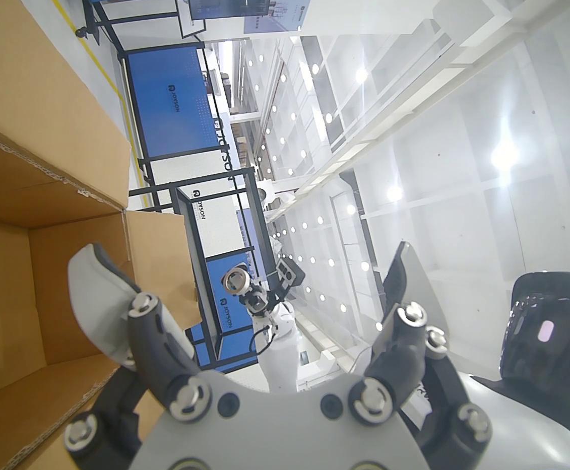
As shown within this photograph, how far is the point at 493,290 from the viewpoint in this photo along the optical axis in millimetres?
3629

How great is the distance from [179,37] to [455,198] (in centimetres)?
470.7

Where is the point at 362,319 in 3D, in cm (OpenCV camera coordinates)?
(184.4, 199.8, 570.6)

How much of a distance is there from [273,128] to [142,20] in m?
3.710

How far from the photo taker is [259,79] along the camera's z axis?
17.889ft

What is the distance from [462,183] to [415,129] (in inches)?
49.48

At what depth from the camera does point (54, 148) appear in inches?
8.64

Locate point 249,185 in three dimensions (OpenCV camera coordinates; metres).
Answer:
(-0.156, -0.220, 1.065)

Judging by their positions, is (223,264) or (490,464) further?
(223,264)

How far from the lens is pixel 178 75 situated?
3.167 m

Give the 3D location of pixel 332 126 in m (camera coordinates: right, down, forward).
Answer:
(1.001, -2.289, 5.071)

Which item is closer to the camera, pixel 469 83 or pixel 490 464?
pixel 490 464

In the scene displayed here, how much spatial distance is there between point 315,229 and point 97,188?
20.547 feet

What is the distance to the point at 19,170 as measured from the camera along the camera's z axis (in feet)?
0.678

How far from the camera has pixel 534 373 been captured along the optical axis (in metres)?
0.365

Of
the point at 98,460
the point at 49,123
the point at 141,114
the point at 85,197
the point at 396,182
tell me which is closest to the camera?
the point at 98,460

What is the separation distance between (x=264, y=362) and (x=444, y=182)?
4.439m

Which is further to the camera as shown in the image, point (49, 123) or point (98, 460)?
point (49, 123)

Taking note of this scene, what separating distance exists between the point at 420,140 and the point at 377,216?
5.247ft

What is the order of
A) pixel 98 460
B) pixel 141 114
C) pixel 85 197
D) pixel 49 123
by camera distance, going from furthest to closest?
pixel 141 114
pixel 85 197
pixel 49 123
pixel 98 460

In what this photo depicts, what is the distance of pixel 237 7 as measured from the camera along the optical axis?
2.280 m

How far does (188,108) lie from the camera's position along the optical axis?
3172 millimetres

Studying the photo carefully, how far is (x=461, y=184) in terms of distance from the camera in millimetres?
3732
